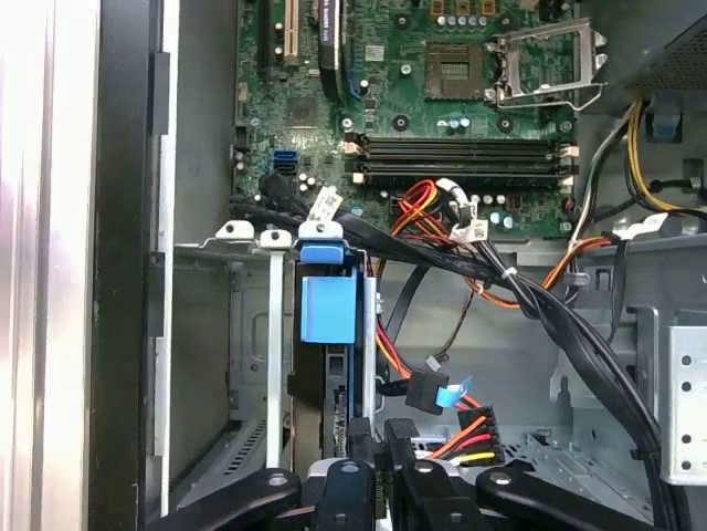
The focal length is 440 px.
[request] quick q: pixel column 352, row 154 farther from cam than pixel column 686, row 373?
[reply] yes
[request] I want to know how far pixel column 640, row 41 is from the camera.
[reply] Maybe 25.3 cm.
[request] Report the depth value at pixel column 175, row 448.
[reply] Close to 20.9 cm.
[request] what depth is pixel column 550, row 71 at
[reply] Approximately 31.2 cm.
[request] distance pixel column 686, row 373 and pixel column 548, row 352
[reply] Best guess: 16.4 cm.
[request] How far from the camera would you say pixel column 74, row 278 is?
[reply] It's about 33.8 cm away.
